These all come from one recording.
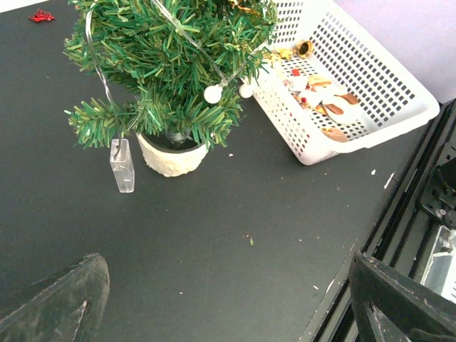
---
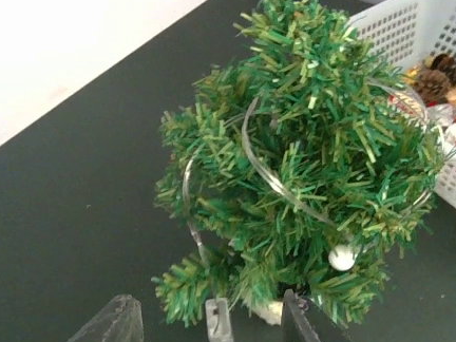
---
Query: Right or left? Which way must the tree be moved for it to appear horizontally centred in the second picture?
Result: Left.
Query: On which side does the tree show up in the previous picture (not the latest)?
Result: Left.
